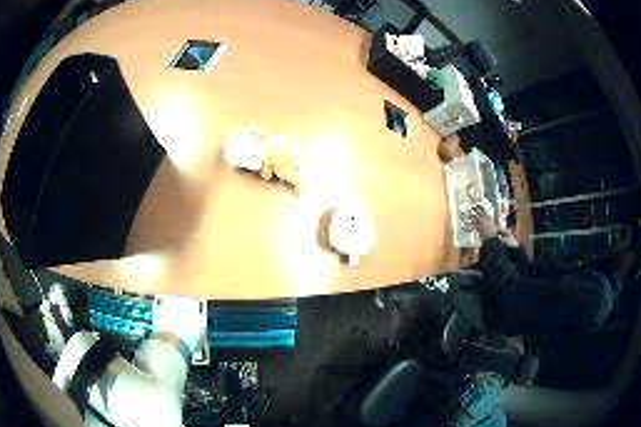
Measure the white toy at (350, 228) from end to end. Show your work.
True span ≈ 12.5 cm
Opposite edges: (332, 211), (370, 248)
Apparent span = sqrt((370 - 332)^2 + (248 - 211)^2) = 53 px
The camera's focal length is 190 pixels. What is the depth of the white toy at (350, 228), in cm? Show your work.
Distance = focal length * true span / apparent span = 190 * 12.5 / 53 = 44.8 cm
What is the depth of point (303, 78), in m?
0.51
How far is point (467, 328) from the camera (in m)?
1.28
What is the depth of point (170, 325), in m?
0.29
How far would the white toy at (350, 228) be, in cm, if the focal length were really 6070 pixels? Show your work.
Distance = focal length * true span / apparent span = 6070 * 12.5 / 53 = 1431.6 cm
